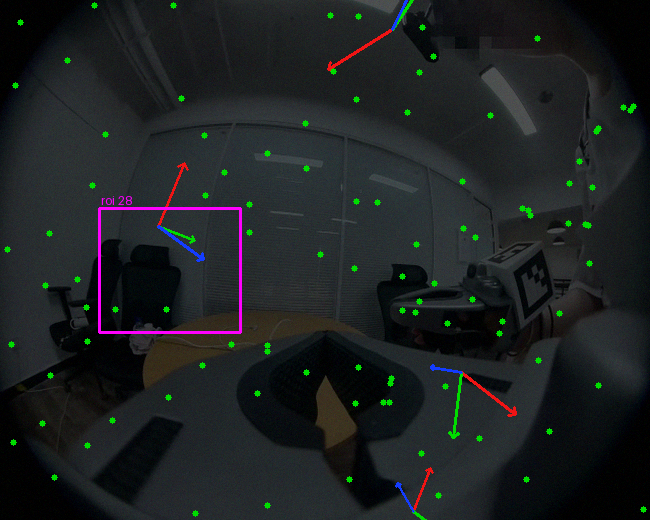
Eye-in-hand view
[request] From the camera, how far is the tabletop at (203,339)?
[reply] It's about 51.4 cm away.
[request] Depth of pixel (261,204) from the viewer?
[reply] The camera is 108.8 cm from pixel (261,204).
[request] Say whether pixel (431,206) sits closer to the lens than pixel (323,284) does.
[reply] no
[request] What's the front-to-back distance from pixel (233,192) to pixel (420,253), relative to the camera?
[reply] 33.9 cm more distance.
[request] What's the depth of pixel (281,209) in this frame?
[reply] 111.9 cm or so.
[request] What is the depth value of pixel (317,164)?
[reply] Depth: 117.9 cm.
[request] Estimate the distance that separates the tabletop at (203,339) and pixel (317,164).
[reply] Around 140.7 cm, point to point.
